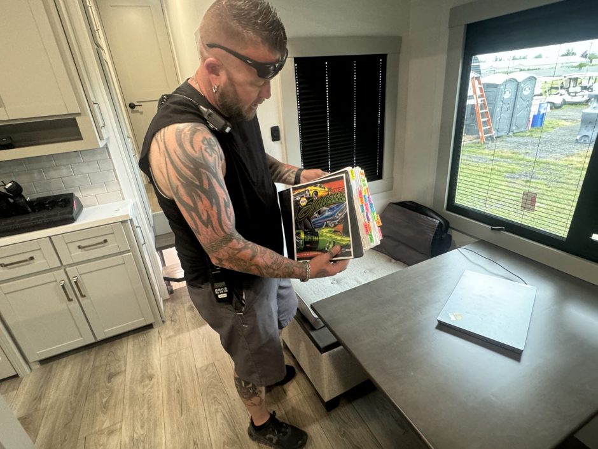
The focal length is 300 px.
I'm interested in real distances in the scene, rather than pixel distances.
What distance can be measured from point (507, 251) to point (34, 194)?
9.86 ft

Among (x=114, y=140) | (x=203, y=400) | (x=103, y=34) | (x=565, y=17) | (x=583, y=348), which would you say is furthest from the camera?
(x=103, y=34)

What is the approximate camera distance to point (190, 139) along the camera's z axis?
839 mm

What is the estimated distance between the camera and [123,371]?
1.94 metres

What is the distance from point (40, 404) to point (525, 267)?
2.74m

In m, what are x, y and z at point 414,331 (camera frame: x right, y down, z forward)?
(0.40, 0.37, 1.05)

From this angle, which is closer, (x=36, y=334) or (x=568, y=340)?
(x=568, y=340)

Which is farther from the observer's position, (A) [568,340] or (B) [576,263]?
(B) [576,263]

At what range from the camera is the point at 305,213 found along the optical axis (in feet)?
3.79

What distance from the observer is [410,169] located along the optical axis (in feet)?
7.59

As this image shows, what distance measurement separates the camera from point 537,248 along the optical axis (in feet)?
5.13

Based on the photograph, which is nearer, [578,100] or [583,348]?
[583,348]

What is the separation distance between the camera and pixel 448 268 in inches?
55.7

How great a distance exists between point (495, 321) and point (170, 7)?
378 centimetres

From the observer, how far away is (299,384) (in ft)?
5.77

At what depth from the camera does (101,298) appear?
2.03 meters

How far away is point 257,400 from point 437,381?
0.85m

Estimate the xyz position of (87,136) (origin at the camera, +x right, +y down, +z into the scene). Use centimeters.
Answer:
(-130, -54, 186)

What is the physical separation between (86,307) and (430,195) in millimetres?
2476

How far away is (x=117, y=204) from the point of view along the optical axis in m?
2.19

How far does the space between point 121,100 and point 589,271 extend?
454 centimetres

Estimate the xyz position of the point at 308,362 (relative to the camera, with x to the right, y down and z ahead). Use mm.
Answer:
(49, 726, 1606)

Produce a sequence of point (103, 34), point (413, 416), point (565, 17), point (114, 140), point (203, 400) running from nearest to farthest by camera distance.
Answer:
point (413, 416), point (565, 17), point (203, 400), point (114, 140), point (103, 34)
